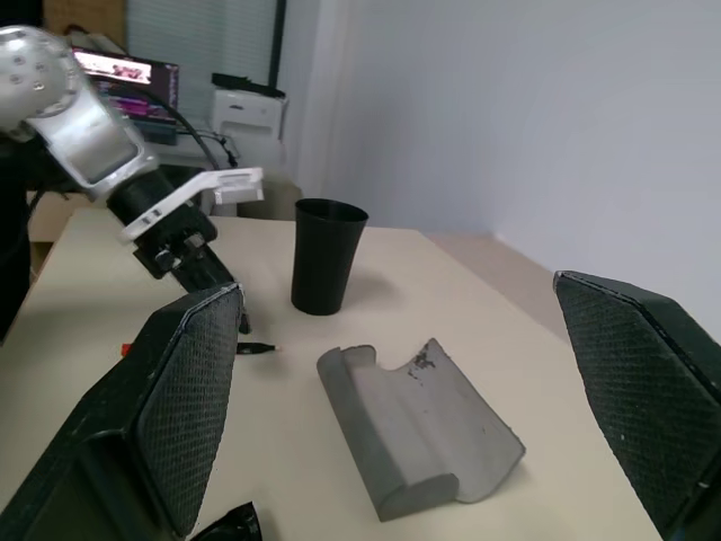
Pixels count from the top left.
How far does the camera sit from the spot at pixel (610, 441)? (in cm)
8 centimetres
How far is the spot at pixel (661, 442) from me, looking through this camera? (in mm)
68 millimetres
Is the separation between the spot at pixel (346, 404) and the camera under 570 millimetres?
yep
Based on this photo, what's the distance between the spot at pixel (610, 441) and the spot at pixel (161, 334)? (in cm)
8 centimetres
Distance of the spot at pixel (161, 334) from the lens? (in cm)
7 centimetres
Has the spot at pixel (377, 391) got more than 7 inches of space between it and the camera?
yep
